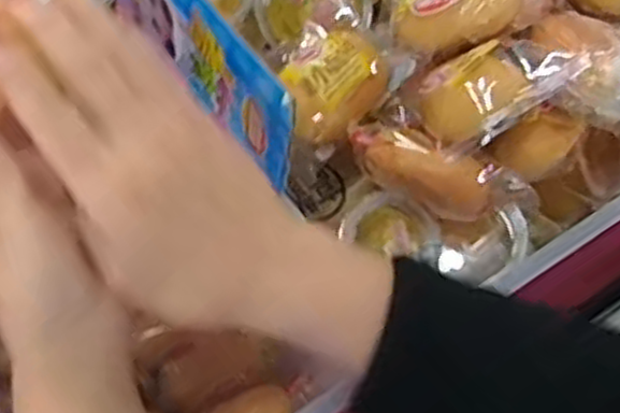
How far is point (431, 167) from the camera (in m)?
0.450
